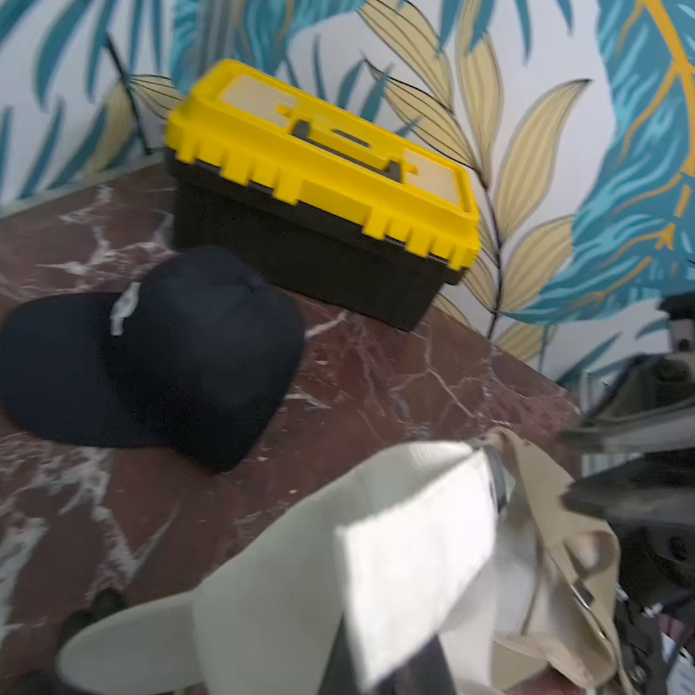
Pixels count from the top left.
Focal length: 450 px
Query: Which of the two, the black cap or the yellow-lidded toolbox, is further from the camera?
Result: The farther one is the yellow-lidded toolbox.
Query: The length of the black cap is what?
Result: I'd say 9.6 in.
